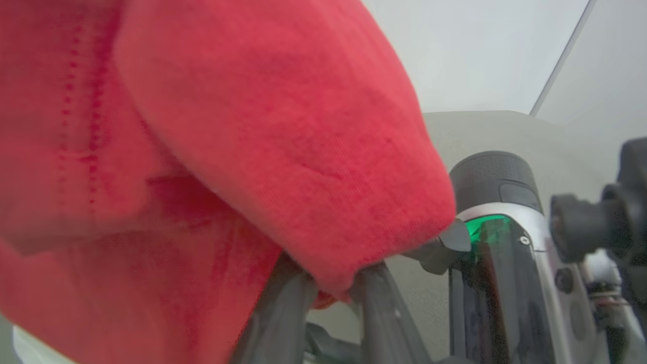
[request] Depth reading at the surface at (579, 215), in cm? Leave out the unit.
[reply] 7.8
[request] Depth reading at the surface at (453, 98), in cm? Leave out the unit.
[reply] 98.8
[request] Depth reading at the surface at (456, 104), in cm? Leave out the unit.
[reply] 100.9
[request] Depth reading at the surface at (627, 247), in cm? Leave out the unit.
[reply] 7.0
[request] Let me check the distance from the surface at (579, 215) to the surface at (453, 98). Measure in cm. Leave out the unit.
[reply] 101.8
